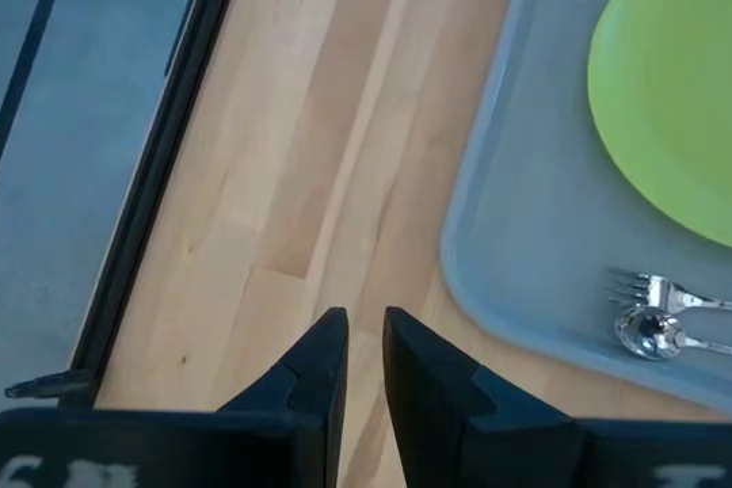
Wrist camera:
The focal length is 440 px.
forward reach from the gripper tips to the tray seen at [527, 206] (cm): 21.7
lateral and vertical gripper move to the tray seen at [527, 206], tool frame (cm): 14.2 right; 2.6 down
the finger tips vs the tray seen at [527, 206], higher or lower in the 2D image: lower
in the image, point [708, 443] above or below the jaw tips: below
